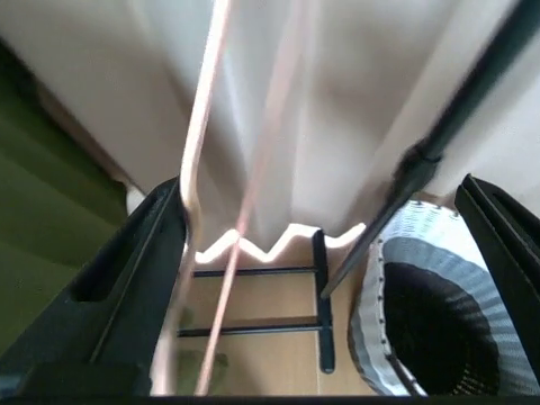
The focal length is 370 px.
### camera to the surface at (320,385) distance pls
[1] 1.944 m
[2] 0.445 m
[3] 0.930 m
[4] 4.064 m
3

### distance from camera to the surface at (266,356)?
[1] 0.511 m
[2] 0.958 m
2

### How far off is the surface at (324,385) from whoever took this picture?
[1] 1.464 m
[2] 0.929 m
2

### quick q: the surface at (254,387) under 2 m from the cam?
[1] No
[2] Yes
2

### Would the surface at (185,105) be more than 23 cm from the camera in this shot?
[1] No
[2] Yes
2

